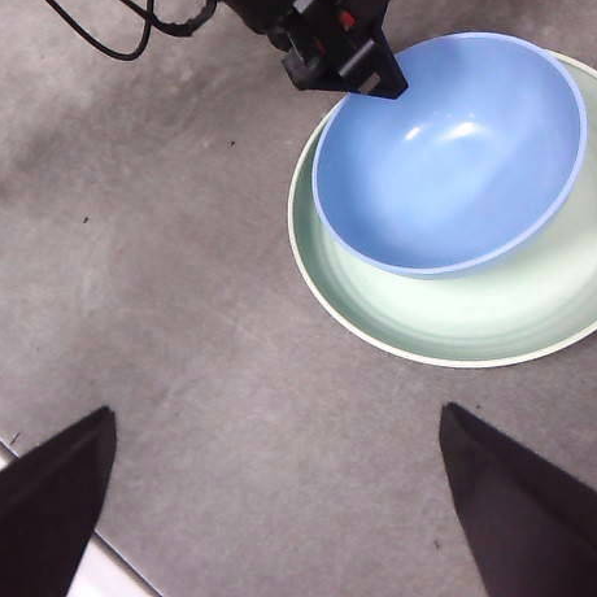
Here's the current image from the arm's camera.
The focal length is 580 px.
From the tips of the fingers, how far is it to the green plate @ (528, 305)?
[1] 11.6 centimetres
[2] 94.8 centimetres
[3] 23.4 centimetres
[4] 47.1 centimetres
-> 3
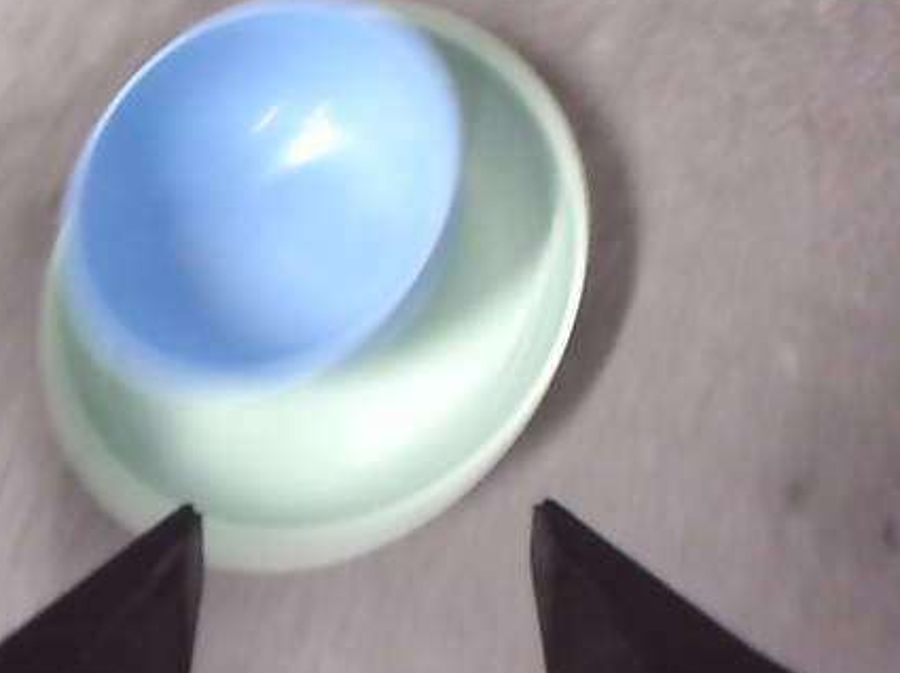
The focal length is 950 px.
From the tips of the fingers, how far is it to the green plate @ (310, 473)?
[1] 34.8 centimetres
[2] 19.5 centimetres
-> 2
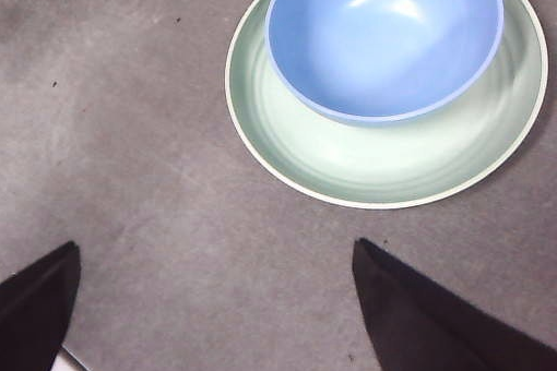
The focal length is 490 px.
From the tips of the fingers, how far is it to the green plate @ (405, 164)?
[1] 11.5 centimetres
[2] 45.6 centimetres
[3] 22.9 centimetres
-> 3
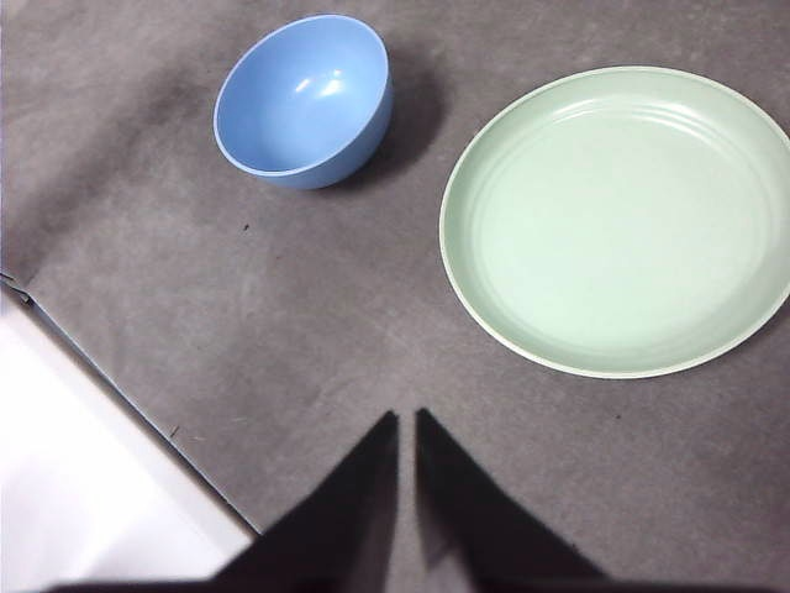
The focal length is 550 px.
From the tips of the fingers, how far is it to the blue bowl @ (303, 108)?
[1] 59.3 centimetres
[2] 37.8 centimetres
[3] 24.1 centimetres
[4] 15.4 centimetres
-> 2
